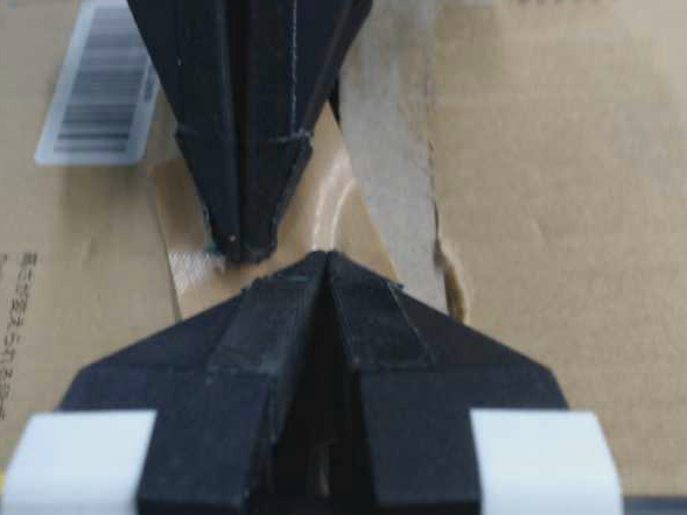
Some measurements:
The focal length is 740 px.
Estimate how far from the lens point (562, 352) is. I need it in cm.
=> It's roughly 15.1 centimetres from the lens.
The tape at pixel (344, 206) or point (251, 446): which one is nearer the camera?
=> point (251, 446)
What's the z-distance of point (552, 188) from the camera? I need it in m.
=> Looks like 0.169 metres.
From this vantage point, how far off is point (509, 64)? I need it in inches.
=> Close to 7.4 inches.
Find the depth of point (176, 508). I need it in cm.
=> About 6.1 centimetres from the camera.
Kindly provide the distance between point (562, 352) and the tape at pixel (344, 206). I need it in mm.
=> Just about 56 millimetres.
